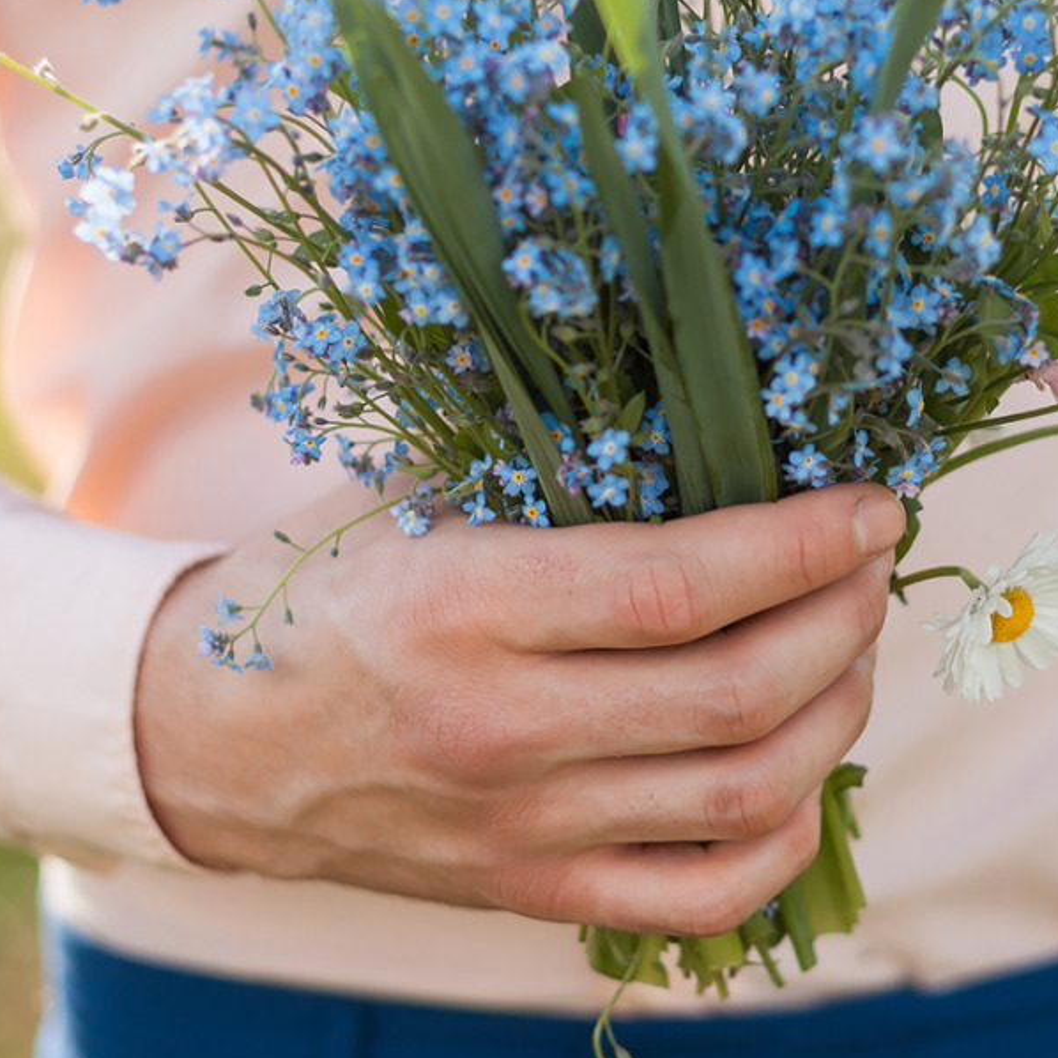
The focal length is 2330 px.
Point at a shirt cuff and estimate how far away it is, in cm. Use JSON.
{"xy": [59, 680], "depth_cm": 60.8}
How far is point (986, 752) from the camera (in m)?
0.695
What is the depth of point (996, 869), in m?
0.693
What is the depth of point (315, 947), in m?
0.679
